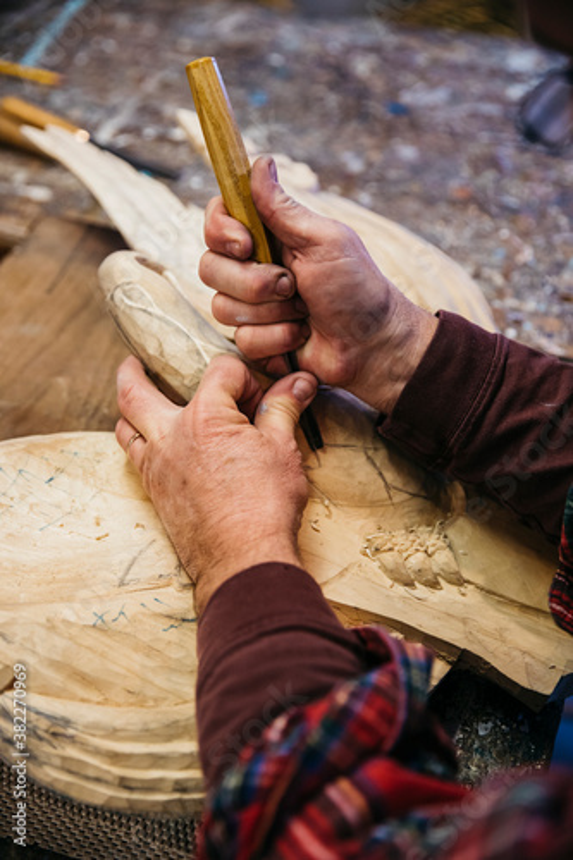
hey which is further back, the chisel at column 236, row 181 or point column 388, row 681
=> The chisel at column 236, row 181.
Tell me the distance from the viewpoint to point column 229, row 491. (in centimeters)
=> ~53.0 centimeters.
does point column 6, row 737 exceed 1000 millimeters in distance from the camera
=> No.
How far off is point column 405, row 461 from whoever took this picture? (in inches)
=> ~24.2 inches.
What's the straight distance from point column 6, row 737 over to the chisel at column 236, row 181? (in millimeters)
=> ~320 millimeters.
